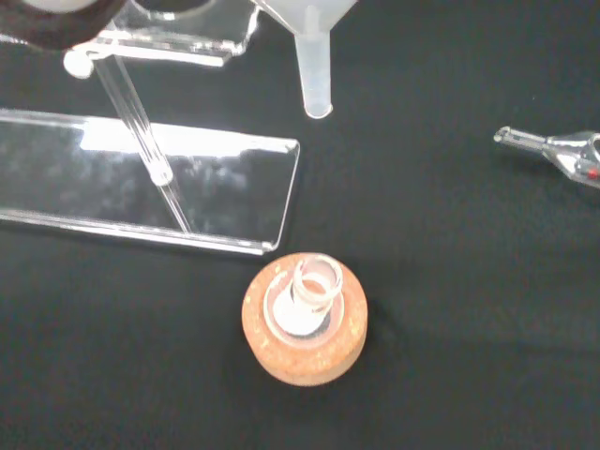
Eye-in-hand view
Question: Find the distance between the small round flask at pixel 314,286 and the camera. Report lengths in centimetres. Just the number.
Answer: 31.8

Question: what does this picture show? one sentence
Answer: A top-down view of lab glassware, a plastic funnel and a clear plastic stand on a black surface.

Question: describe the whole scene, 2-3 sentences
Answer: Lab items are set out on a black surface, with a small glass flask sitting in a tan cork-like ring near the center. A clear plastic stand is on the left and a translucent white funnel points down at the top. Another piece of clear glassware with a narrow end is partly in view at the right edge.

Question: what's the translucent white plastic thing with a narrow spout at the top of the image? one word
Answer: Funnel

